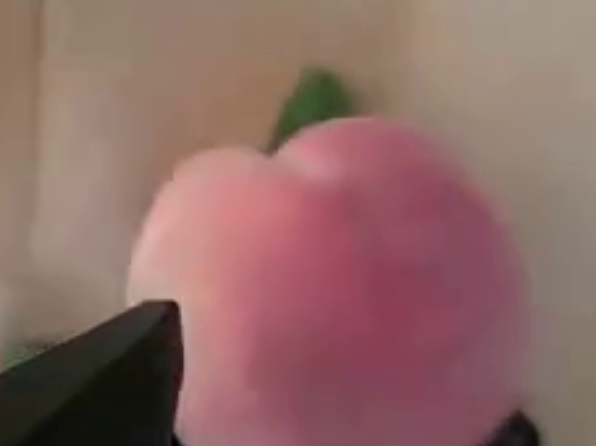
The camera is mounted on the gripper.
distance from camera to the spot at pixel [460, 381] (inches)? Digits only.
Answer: 6.7
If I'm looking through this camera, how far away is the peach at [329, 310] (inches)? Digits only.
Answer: 6.5
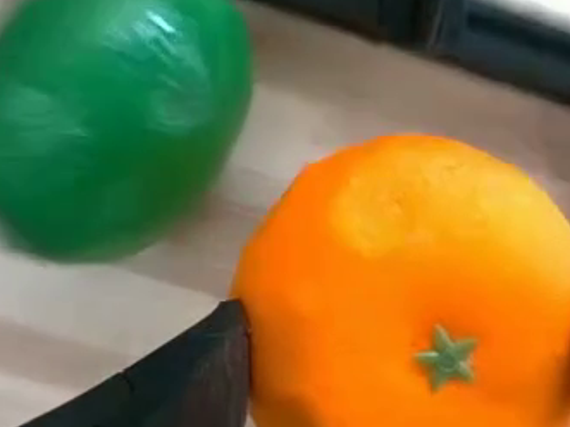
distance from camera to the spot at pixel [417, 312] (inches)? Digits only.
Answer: 3.6
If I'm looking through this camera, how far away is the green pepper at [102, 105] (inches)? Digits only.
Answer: 5.5
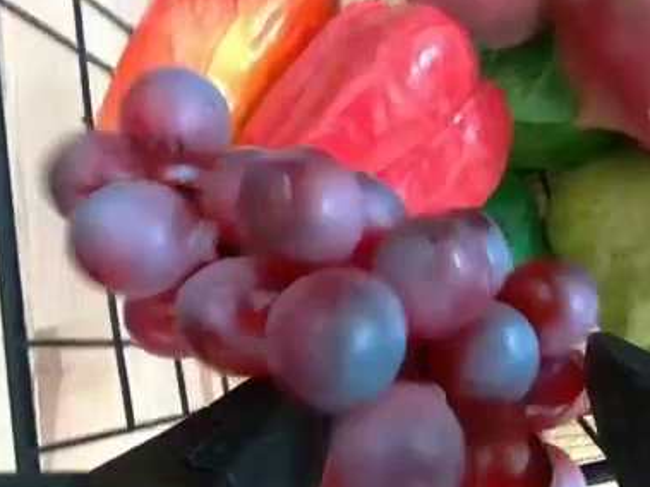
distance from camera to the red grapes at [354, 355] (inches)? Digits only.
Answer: 2.9
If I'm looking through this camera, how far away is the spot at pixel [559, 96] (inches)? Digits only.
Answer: 7.6
